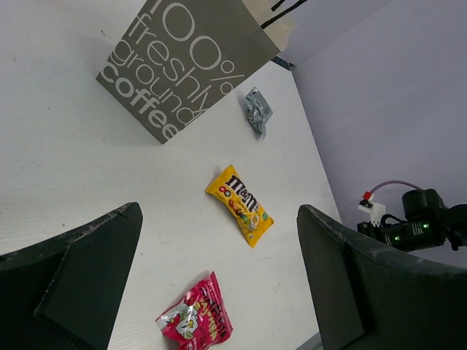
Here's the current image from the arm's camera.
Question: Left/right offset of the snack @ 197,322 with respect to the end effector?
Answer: Left 1.3in

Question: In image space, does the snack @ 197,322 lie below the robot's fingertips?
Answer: Yes

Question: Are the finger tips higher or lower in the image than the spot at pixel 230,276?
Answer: Higher

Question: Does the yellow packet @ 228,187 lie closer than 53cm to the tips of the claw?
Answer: Yes

